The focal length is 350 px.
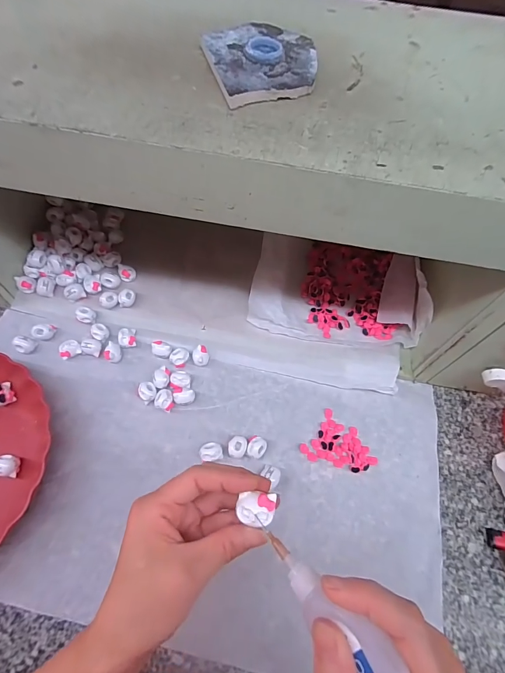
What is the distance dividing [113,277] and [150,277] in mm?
53

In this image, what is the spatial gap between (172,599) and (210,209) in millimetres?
258

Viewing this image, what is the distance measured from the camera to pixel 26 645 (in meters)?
0.322

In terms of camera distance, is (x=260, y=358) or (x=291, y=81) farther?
(x=260, y=358)

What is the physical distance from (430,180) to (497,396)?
14.76 inches

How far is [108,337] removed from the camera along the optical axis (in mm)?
473

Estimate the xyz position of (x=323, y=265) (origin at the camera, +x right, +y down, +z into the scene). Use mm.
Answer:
(107, -107, 521)

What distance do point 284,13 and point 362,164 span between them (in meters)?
0.225

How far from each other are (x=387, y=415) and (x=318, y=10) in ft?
1.480

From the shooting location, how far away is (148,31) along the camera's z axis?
302mm

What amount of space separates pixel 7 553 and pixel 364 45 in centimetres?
59.1

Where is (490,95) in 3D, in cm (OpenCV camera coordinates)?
(19.3, -19.5, 28.3)

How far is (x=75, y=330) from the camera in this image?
48.5 centimetres

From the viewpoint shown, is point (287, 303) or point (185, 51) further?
point (287, 303)

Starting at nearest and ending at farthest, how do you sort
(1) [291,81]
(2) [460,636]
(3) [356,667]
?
(3) [356,667], (1) [291,81], (2) [460,636]

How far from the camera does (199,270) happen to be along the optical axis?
1.734 ft

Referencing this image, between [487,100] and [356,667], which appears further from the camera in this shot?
[487,100]

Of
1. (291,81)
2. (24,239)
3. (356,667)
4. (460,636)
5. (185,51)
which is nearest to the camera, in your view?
(356,667)

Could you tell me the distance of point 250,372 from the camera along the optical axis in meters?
0.468

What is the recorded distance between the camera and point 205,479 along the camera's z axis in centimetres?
23.1

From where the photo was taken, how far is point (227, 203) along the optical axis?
0.863 feet

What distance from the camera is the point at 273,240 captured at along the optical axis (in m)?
0.523

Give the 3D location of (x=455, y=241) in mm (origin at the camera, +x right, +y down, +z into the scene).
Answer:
(151, -70, 260)
